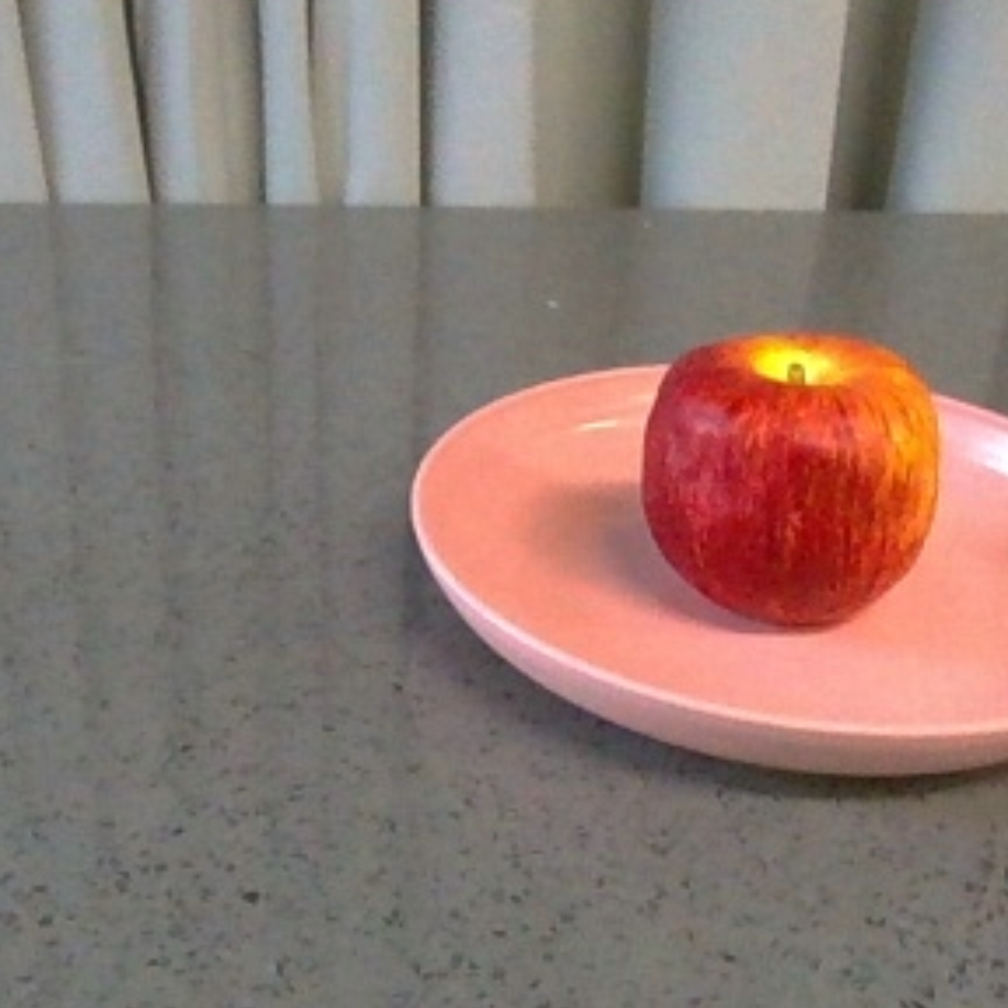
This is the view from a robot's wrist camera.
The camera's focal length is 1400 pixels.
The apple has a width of 2.7 inches.
